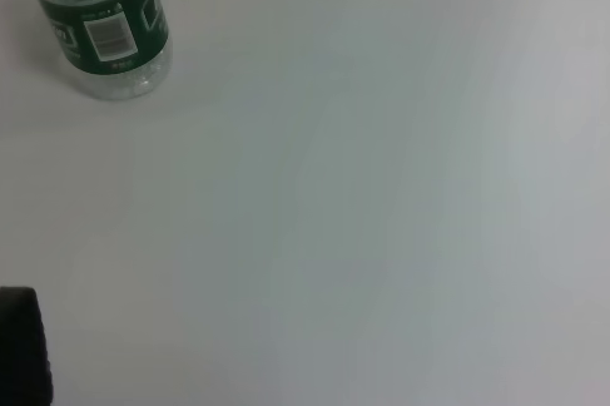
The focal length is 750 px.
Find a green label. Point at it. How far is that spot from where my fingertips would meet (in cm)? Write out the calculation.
Where the fingertips would meet: at (359, 357), depth ≈ 12.0 cm
Green label: at (109, 36), depth ≈ 39.2 cm
Ahead = object depth - fingertip depth = 39.2 - 12.0 = 27.2 cm
Right of the fingertips ≈ -11.9 cm
Down from the fingertips ≈ -9.6 cm
Distance = √(ahead² + right² + down²) = √(27.2² + (-11.9)² + (-9.6)²) = 31.2 cm
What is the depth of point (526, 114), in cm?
42.9
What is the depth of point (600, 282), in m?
0.367
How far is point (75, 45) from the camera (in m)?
0.396
